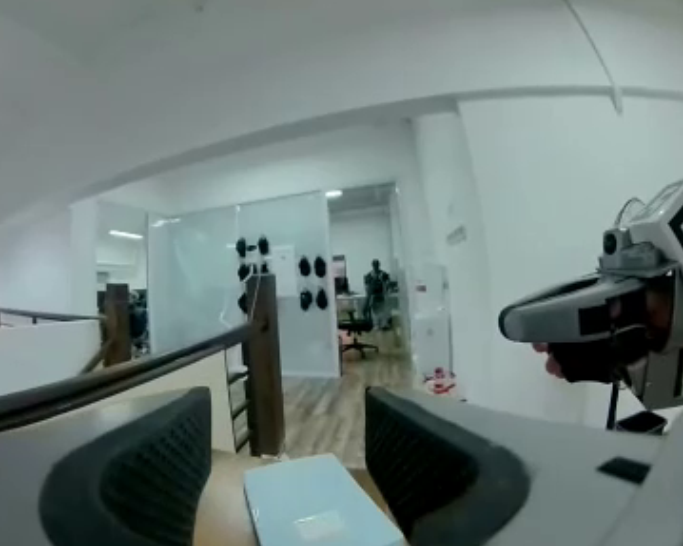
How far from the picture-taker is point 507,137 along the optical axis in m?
1.39

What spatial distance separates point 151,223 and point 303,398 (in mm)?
3237

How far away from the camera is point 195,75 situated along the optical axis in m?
1.64

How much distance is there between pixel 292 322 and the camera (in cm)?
364.0

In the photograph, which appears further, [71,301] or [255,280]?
[71,301]

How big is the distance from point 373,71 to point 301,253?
2457mm

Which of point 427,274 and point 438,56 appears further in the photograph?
point 427,274

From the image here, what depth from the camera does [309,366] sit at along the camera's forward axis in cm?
362.2

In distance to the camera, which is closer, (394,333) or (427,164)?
(427,164)

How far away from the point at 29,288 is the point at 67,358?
220.3cm

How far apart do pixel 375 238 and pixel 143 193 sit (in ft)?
13.08

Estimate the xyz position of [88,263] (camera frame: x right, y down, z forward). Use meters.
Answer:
(-2.826, -0.057, 2.468)

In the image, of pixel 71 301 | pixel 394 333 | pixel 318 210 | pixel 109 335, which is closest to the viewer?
pixel 109 335

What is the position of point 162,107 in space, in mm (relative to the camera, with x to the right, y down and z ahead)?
(-1323, -1264, 1690)

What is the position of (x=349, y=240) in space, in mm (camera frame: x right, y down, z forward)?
(151, -604, 5384)

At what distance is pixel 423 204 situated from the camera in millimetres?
3354

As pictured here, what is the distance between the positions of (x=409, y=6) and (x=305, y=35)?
2.323 feet

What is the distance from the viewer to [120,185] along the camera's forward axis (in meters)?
1.96

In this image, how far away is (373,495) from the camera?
0.61 meters

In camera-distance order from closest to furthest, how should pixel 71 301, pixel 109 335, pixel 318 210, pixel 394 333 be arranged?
pixel 109 335 → pixel 71 301 → pixel 318 210 → pixel 394 333

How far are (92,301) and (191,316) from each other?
1516 mm

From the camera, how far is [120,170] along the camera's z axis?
1757mm

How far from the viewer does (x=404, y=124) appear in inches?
131.96
